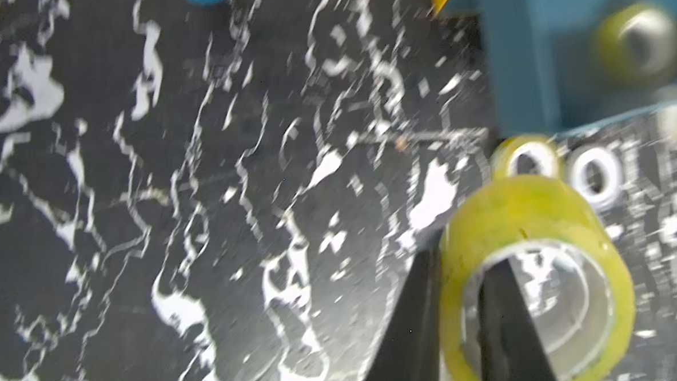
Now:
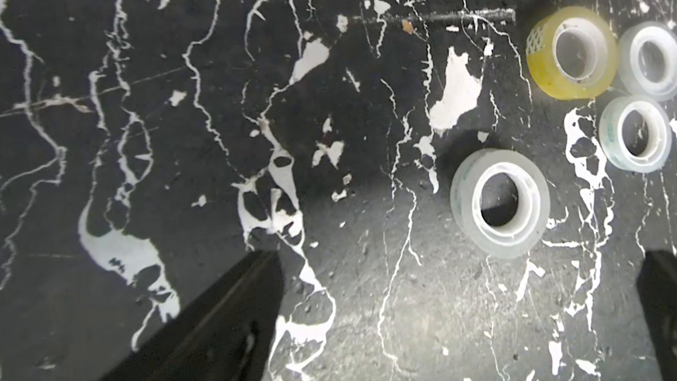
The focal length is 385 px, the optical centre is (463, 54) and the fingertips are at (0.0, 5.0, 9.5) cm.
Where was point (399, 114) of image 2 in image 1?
[387, 213]
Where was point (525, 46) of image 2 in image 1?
[490, 162]
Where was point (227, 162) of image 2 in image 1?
[259, 246]
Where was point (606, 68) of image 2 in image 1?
[554, 182]
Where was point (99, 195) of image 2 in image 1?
[169, 266]
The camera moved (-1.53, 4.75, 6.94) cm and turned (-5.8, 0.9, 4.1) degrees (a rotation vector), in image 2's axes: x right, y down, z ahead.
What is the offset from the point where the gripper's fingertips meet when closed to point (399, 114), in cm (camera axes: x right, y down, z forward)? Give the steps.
Match in image 1: (387, 213)
Lens distortion: small, but non-square pixels can throw off triangulation
Depth ≈ 19.1 cm
Right of the camera ≈ -3.2 cm
Down from the camera ≈ 2.8 cm
From the fingertips = (right, down, depth) - fingertips = (-3.2, 2.8, 19.1) - (0.0, 5.0, 9.5) = (-3.2, -2.2, 9.6) cm
Between the fingers? no
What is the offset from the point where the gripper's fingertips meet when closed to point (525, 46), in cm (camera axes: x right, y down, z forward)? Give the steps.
Match in image 1: (490, 162)
Lens distortion: small, but non-square pixels can throw off triangulation
Depth ≈ 21.8 cm
Right of the camera = (x - centre x) · depth / focal length = (525 - 463) · 21.8 / 385 = 3.5 cm
Down from the camera = (y - centre y) · depth / focal length = (46 - 54) · 21.8 / 385 = -0.5 cm
From the fingertips = (right, down, depth) - fingertips = (3.5, -0.5, 21.8) - (0.0, 5.0, 9.5) = (3.5, -5.5, 12.3) cm
Between the fingers? no
